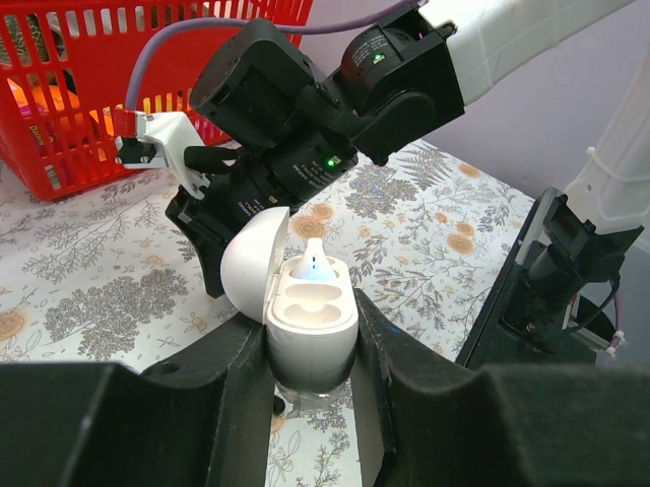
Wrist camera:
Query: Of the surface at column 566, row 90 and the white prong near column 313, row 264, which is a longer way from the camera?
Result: the surface at column 566, row 90
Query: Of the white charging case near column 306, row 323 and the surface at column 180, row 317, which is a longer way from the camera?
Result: the surface at column 180, row 317
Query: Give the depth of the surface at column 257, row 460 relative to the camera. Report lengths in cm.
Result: 8.9 cm
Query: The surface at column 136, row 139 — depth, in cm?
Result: 28.4 cm
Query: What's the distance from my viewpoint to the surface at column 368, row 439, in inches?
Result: 3.2 in
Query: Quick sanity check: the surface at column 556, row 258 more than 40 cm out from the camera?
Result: yes
